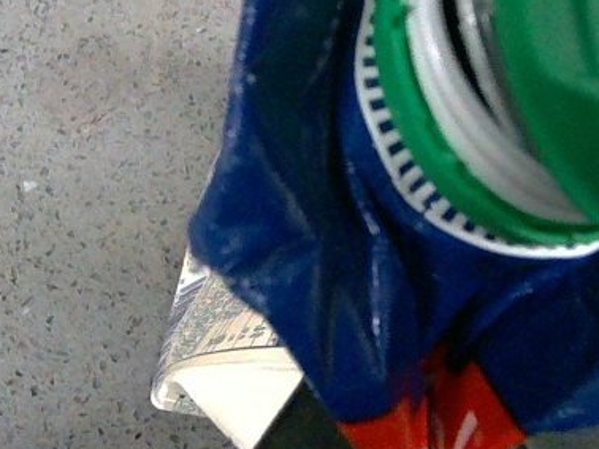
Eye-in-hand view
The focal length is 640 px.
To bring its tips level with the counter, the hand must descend 12.0 cm.
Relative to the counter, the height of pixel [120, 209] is 0.0 cm.
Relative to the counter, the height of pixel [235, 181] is 15.5 cm.
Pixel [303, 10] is 16.2 cm above the counter.
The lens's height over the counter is 21.2 cm.
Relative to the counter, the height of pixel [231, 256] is 15.1 cm.
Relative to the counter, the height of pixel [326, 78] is 15.6 cm.
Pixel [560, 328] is 15.5 cm above the counter.
